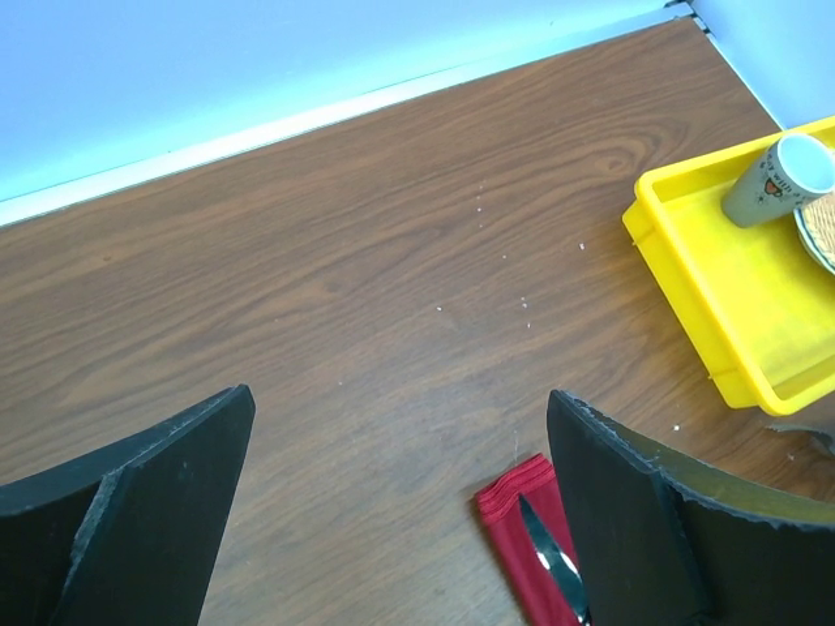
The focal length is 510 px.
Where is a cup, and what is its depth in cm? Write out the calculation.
Position in the image: (783, 176)
Opposite edges: (756, 160), (801, 208)
Apparent size = √((801 - 756)² + (208 - 160)²) = 66 px
Real size ≈ 6.3 cm
Distance = focal length · real size / apparent size = 510 · 6.3 / 66 = 48.7 cm
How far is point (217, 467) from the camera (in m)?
0.122
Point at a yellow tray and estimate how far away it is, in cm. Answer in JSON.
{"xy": [679, 261], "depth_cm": 46.2}
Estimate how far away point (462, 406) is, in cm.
43.7
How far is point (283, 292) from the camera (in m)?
0.440
